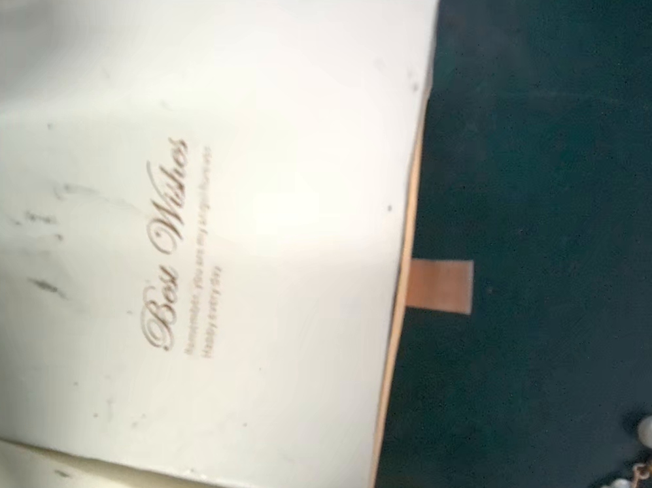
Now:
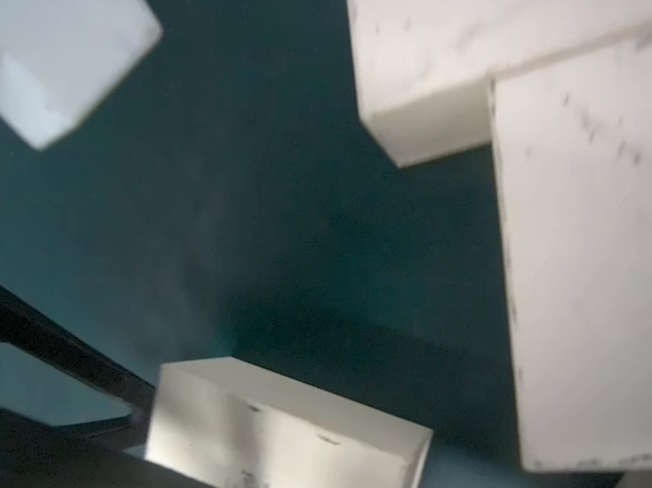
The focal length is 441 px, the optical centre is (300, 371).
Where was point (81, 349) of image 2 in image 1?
moved
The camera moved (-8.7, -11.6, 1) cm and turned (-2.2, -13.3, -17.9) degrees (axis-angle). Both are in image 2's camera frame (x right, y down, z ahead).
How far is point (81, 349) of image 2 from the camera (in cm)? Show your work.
In image 1: it moved, so can't triangulate
Depth by eye ≈ 13.3 cm
